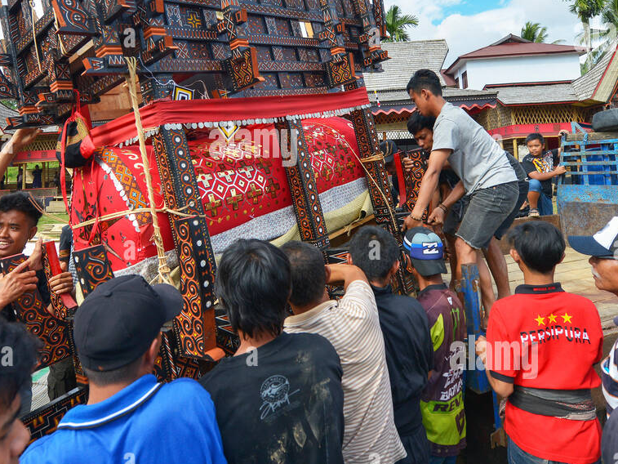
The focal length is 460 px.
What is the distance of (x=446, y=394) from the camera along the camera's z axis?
9.83 ft

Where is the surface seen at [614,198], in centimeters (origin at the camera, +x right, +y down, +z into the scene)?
(421, -52, 695)

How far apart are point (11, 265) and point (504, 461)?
12.1ft

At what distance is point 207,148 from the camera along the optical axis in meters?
3.19

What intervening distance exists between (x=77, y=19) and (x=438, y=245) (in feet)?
8.68

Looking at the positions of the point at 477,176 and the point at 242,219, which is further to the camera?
the point at 477,176

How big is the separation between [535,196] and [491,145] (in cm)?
592

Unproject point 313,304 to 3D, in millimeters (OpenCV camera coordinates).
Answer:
(6, 336, 2246)

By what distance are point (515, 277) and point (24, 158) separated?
20763 millimetres

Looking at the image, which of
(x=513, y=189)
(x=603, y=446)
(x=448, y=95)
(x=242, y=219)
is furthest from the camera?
(x=448, y=95)

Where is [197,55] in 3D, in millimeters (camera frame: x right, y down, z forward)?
(-773, -1225, 2981)

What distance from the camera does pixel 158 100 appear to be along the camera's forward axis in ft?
8.81

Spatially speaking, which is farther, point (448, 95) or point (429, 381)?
point (448, 95)

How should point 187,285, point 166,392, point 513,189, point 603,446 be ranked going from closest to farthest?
1. point 166,392
2. point 603,446
3. point 187,285
4. point 513,189

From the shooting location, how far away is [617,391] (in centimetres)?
224

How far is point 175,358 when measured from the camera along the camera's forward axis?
2681mm

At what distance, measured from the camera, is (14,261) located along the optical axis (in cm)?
287

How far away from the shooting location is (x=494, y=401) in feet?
11.3

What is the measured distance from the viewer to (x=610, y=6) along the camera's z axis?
108 feet

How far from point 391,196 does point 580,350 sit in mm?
2106

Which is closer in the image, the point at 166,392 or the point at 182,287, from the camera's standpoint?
the point at 166,392

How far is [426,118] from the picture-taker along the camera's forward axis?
4.33m

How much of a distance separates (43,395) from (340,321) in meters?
4.21
